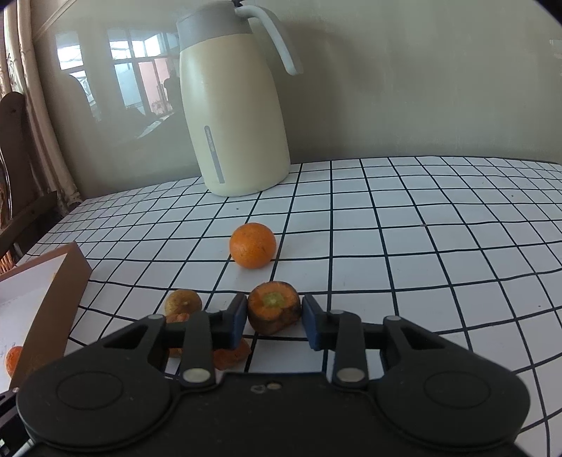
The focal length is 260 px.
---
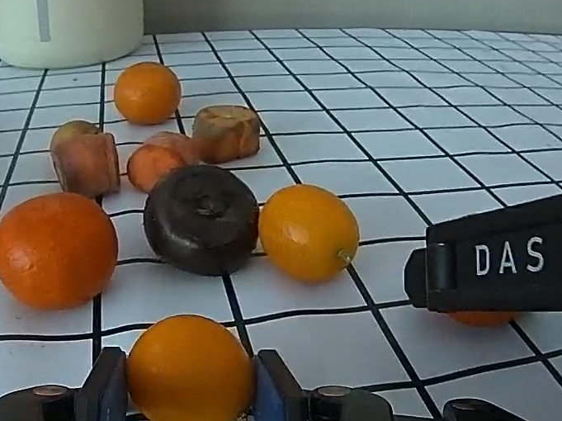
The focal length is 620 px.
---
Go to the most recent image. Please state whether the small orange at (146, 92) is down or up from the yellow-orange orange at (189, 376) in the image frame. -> up
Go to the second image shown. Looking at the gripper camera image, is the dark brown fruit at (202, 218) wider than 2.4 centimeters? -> yes
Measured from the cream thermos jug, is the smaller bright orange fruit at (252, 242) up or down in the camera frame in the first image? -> down
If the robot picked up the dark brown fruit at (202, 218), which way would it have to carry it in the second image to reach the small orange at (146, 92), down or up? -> up
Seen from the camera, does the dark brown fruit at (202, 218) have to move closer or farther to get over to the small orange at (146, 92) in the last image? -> farther
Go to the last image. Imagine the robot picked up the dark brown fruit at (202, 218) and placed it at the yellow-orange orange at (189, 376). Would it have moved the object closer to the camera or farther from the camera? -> closer
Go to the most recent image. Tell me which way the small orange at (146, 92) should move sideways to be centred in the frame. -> right
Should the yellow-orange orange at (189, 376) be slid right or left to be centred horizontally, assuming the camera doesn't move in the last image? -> right
